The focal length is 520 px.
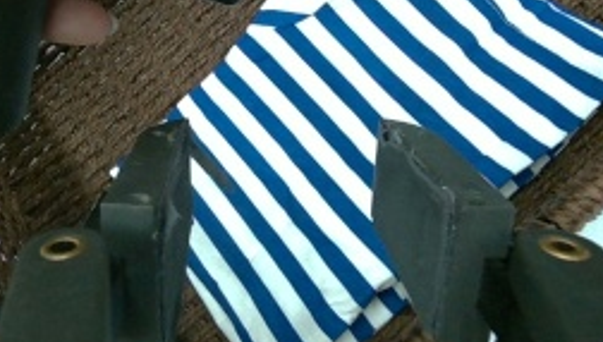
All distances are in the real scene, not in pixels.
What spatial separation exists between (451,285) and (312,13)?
0.600ft

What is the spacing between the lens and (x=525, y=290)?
0.083 m

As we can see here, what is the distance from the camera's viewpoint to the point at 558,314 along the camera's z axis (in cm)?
7.4

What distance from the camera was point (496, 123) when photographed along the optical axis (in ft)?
0.740

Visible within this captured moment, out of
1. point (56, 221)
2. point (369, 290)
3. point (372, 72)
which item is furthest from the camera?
point (56, 221)

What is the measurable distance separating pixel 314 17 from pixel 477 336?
0.183 m

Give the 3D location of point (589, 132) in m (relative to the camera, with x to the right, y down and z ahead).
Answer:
(0.123, -0.017, 0.239)

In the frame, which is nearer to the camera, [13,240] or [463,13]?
[463,13]

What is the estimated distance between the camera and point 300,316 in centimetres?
22.3

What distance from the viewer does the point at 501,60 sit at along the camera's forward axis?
234 mm

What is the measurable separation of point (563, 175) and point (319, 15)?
127 millimetres

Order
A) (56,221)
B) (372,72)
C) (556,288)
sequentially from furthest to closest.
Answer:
(56,221)
(372,72)
(556,288)

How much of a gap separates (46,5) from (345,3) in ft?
0.559

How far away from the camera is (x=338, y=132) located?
23.9cm

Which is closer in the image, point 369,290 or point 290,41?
point 369,290

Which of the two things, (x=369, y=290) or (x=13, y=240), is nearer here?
(x=369, y=290)

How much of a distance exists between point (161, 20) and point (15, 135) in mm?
117

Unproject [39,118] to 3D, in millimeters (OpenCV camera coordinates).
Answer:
(-163, -32, 306)

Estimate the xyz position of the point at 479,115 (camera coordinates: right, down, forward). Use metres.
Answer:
(0.074, -0.024, 0.228)

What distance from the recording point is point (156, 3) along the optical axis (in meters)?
0.309

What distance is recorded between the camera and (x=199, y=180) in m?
0.254

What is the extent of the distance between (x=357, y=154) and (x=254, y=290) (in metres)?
0.075

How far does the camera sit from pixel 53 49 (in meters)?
0.303
